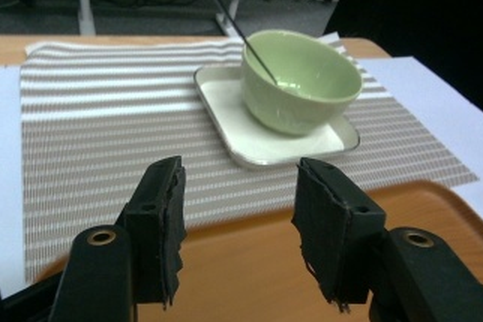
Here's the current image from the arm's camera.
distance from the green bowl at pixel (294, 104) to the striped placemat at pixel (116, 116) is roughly 0.167 meters
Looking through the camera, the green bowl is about 0.284 meters away.
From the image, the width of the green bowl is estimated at 0.101 meters.
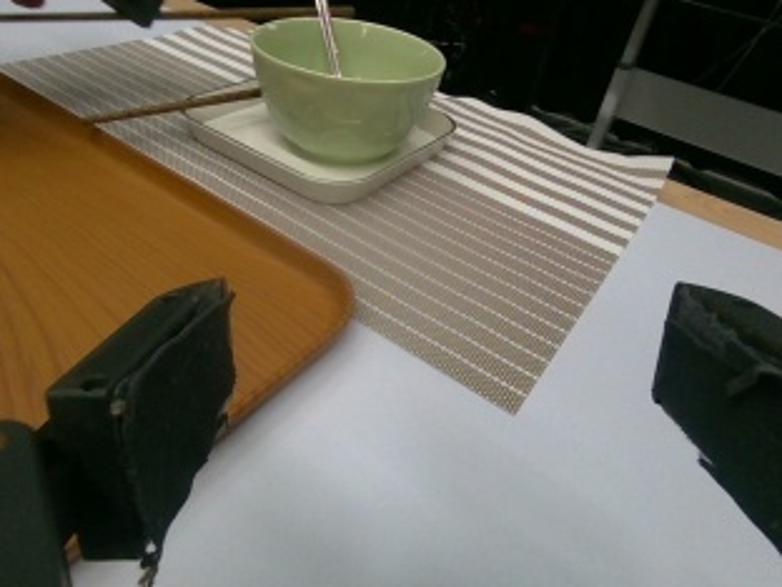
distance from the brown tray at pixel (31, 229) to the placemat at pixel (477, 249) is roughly 0.227 meters
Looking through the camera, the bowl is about 0.312 meters away.
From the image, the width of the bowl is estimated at 0.099 meters.
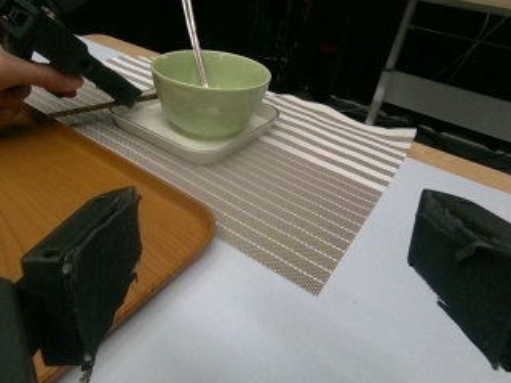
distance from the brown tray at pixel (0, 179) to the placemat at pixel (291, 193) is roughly 0.238 meters
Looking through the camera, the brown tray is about 0.274 meters away.
